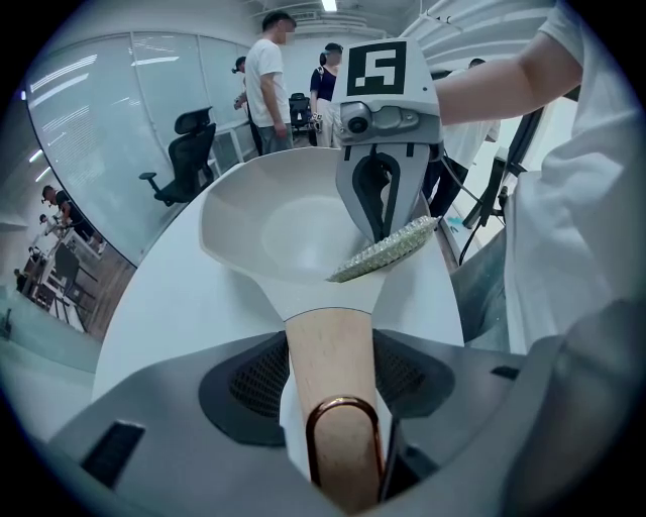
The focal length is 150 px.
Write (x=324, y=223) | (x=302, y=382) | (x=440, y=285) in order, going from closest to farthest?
1. (x=302, y=382)
2. (x=440, y=285)
3. (x=324, y=223)

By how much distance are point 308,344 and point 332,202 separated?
0.275m

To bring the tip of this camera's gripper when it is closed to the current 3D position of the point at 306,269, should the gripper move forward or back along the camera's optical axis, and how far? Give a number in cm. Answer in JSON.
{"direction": "forward", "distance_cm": 10.6}

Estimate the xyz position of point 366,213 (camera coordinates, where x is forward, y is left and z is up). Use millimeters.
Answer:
(144, -42, 41)

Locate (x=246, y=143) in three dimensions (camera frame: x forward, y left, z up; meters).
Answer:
(2.510, 1.591, 2.289)

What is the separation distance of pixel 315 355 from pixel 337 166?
0.170 m

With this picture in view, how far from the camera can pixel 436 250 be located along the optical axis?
0.771 ft

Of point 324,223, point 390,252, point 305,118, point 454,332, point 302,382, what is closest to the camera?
point 302,382

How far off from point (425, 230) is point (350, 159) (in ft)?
0.351

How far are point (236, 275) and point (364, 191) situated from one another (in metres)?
0.205

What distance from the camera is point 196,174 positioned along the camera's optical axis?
1009 millimetres

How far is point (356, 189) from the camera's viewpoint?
0.148 metres

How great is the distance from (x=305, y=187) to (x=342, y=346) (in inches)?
11.87

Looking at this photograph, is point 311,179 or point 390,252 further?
point 311,179

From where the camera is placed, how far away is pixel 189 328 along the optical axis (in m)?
0.156

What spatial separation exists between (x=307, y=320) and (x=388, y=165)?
15.4cm

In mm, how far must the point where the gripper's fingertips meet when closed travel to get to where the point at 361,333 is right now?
37

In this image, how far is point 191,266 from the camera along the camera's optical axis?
8.40 inches

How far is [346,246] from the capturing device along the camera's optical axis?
0.772 ft

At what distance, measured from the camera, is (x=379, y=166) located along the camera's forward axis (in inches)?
5.77

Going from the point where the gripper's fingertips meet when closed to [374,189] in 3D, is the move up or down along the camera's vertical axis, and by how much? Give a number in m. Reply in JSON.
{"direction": "up", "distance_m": 0.129}

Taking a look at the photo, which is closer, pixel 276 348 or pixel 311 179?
pixel 276 348

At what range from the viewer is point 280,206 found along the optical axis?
11.28 inches

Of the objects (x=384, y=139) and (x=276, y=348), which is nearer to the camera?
(x=276, y=348)

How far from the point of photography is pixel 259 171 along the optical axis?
9.95 inches

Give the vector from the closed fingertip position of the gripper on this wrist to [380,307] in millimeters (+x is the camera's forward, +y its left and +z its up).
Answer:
(72, -62, -13)

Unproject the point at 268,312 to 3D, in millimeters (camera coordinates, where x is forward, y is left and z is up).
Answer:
(178, 70, -72)
